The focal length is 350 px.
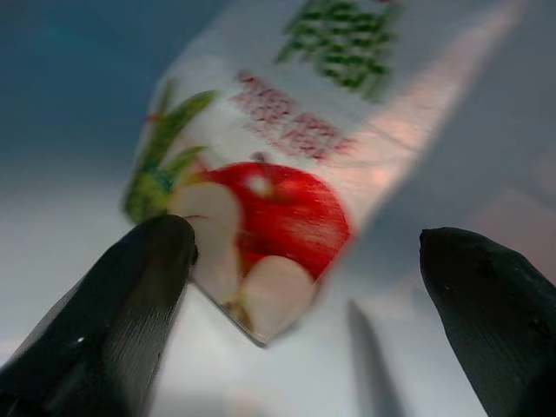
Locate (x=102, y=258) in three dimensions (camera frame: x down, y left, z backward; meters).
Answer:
(0.011, 0.035, -0.070)

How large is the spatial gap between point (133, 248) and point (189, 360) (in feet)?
0.134

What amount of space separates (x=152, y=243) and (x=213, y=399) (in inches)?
1.92

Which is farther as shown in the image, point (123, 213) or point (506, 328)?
point (123, 213)

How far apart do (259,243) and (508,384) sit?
0.063 meters

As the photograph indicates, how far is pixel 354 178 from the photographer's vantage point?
103 mm

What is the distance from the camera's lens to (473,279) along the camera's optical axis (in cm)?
7.4

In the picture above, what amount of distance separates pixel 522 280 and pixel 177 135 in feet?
0.316

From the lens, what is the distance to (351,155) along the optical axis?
0.103m

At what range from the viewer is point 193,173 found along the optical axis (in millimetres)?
106

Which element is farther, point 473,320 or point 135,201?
point 135,201

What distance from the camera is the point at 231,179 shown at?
10.0cm

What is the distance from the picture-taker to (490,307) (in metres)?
0.069

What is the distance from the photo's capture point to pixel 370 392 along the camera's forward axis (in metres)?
0.108

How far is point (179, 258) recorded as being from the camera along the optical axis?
3.31 inches

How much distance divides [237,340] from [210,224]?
0.036m

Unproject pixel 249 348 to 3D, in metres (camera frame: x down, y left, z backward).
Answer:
(0.043, 0.008, -0.104)

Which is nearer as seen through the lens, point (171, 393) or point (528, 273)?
point (528, 273)

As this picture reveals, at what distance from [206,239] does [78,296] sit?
42 millimetres

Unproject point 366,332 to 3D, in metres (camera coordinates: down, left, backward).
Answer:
(0.042, -0.029, -0.116)

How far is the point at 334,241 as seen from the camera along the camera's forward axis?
0.099 m
